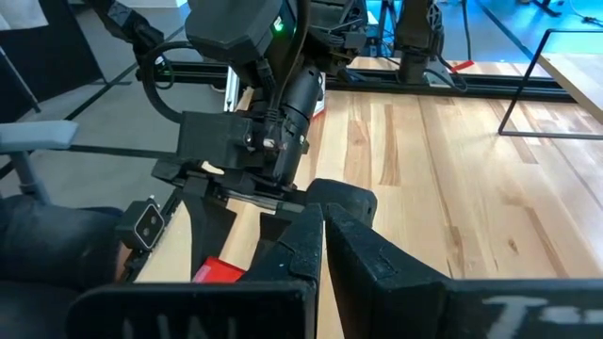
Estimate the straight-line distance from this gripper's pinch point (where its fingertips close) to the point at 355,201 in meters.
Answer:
0.090

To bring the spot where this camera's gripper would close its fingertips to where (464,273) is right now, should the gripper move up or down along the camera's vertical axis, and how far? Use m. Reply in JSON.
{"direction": "down", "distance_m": 0.105}

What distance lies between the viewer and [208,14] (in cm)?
18.9

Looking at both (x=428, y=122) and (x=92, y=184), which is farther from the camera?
(x=92, y=184)

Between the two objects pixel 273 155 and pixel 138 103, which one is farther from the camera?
pixel 138 103

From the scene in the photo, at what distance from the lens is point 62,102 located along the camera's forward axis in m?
2.358

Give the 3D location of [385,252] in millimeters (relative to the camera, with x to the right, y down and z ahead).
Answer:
(19, 19, 69)

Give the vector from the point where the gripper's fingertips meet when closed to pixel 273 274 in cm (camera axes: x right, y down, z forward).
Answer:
(-1.6, 0.3, -4.9)

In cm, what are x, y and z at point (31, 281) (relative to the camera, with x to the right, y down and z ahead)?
(-32.8, 13.9, 36.9)

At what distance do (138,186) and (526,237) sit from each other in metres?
1.733

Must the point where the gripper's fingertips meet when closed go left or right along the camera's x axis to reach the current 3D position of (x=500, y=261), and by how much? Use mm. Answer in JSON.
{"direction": "right", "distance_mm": 230}

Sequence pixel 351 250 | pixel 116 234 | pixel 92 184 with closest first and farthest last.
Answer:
pixel 351 250 → pixel 116 234 → pixel 92 184

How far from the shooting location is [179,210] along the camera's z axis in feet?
1.427

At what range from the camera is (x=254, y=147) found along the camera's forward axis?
0.672 ft

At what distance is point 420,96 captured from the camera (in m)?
0.653

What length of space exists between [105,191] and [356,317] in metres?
1.905

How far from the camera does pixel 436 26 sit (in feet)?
1.830

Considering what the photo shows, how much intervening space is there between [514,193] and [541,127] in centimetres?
20.8

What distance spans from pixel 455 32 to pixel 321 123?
352.4 cm

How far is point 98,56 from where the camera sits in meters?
2.878

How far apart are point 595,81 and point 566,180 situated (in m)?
0.151

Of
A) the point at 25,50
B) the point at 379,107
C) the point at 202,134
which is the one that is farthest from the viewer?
the point at 25,50

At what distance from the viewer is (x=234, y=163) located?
194 millimetres

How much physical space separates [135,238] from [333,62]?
29.7 centimetres

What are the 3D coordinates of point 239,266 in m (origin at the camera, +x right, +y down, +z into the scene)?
(-0.073, 0.120, 0.369)

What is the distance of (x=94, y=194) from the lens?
5.340 feet
